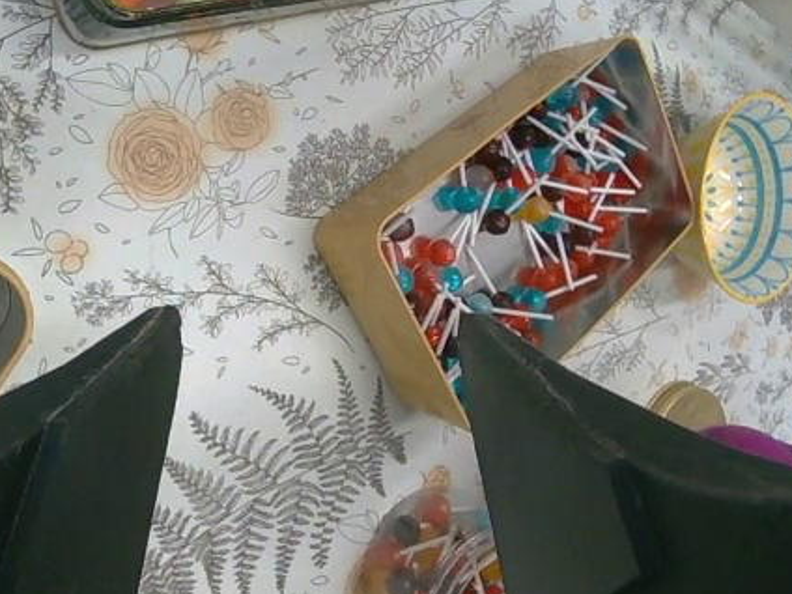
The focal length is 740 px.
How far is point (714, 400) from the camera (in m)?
0.483
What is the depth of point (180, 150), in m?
0.302
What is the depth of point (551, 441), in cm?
9.0
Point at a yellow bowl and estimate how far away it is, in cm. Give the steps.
Pixel: (748, 161)
Edge pixels: (739, 299), (754, 94)
Size in pixels = √((754 - 739)² + (299 - 94)²) = 206 px
True size ≈ 11.9 cm
Distance = focal length · true size / size in pixels = 740 · 11.9 / 206 = 42.7 cm
